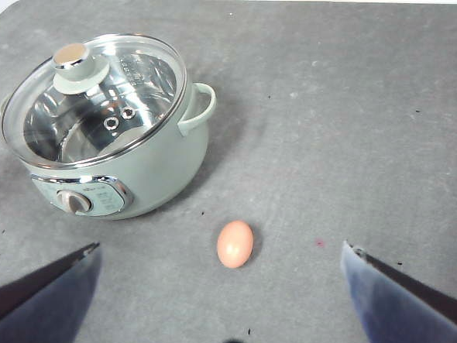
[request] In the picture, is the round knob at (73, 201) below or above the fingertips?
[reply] above
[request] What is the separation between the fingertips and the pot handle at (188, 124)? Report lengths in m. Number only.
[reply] 0.295
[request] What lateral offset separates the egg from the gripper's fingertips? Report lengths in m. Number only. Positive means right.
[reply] 0.006
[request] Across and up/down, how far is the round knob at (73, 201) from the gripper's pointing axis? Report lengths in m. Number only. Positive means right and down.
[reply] [-0.181, 0.093]
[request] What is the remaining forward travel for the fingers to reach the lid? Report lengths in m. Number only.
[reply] 0.412
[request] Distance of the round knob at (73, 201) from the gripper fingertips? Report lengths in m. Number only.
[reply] 0.327
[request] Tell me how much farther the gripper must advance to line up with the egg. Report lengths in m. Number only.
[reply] 0.236
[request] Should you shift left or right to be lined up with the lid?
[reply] left
